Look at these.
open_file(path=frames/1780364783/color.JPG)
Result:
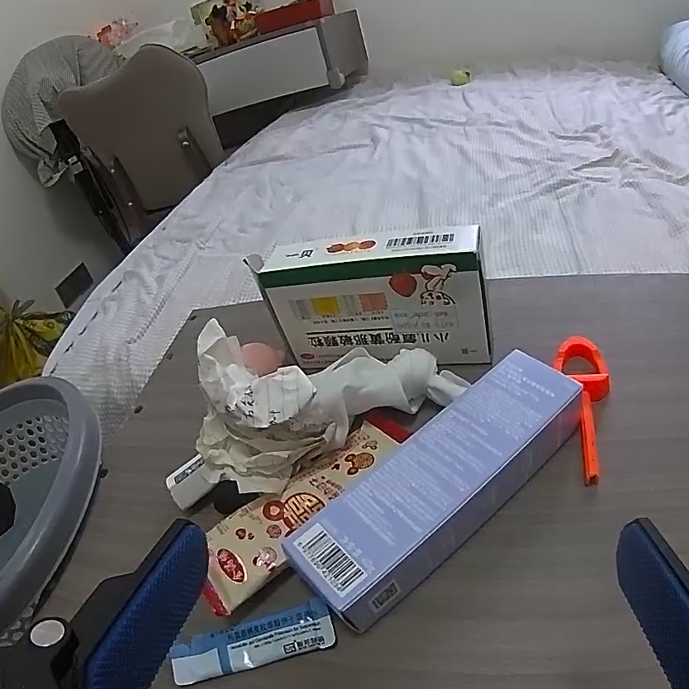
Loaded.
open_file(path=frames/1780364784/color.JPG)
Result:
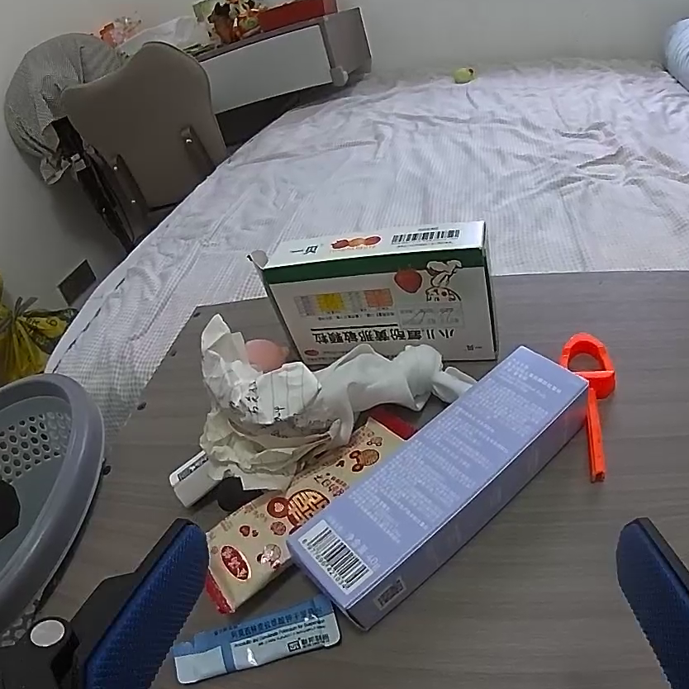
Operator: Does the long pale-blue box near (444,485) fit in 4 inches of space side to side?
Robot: Yep.
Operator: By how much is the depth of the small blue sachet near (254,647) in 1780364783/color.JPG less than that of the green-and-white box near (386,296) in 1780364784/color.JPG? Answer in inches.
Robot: 3.0 inches.
